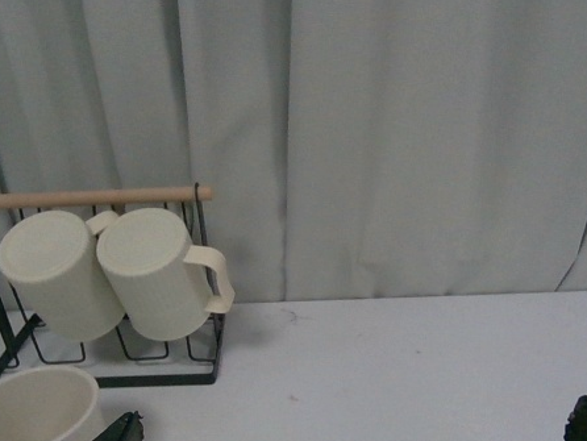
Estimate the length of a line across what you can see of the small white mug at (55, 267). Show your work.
Actual span ≈ 11.4 cm
Endpoints: (40, 214), (76, 339)
Apparent span = √((76 − 40)² + (339 − 214)²) = 130 px
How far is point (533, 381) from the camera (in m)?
0.500
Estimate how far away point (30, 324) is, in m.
0.564
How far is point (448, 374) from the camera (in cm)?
51.1
